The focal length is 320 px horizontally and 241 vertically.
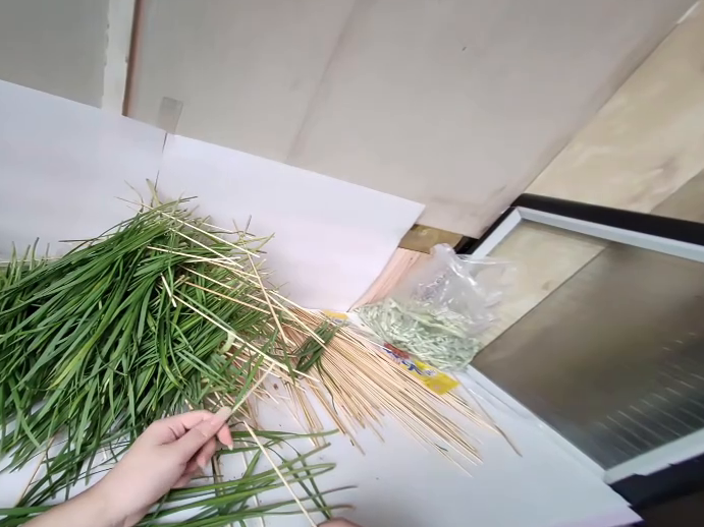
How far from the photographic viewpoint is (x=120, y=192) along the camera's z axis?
1.454 feet

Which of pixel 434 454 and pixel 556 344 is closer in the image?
pixel 434 454

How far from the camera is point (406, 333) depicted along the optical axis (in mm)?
740

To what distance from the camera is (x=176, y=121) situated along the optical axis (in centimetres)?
48.8

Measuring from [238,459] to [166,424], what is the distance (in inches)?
4.85

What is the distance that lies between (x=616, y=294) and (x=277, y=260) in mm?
627

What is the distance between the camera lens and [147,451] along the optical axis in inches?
7.39

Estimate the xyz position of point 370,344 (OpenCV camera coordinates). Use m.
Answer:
(0.035, 0.224, 0.688)

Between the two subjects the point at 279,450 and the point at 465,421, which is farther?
the point at 465,421

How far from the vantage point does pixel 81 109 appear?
41.5 centimetres

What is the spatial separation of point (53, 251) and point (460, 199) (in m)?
0.79

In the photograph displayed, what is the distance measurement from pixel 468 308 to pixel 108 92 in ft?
2.50

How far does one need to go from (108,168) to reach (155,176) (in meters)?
0.07

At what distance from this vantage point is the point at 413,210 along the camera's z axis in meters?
0.77

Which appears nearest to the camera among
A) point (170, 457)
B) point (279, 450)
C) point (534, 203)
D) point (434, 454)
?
point (170, 457)

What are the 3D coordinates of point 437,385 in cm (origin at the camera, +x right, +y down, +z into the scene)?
(15.3, 30.6, 64.4)

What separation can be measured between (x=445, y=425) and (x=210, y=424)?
412mm

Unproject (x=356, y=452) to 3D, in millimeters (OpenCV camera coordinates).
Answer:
(10, 315, 387)

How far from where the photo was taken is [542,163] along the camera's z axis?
0.85 metres

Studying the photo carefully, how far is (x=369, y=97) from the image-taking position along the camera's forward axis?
61.4 centimetres

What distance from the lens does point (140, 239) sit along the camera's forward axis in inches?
14.98

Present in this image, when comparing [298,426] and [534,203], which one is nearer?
[298,426]

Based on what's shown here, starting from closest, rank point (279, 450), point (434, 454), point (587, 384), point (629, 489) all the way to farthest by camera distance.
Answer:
point (279, 450) < point (434, 454) < point (629, 489) < point (587, 384)
